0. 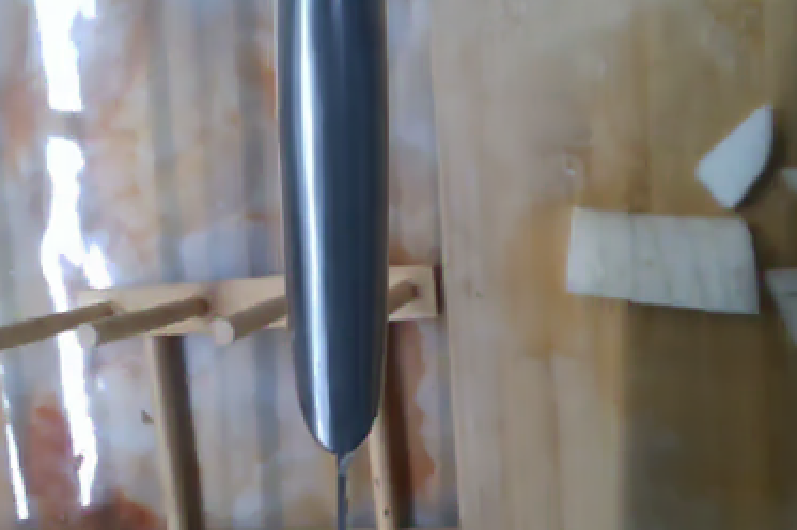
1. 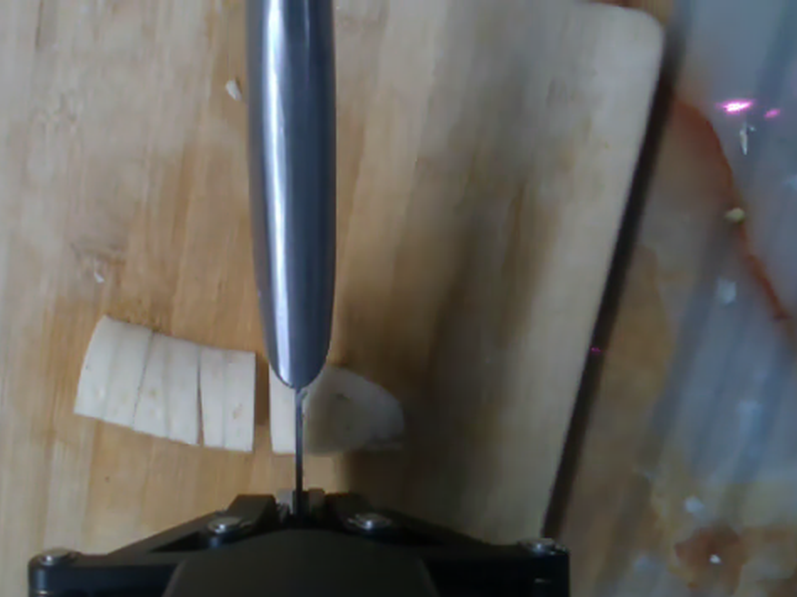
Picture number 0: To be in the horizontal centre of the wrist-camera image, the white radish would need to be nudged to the left.
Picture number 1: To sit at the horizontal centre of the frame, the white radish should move right.
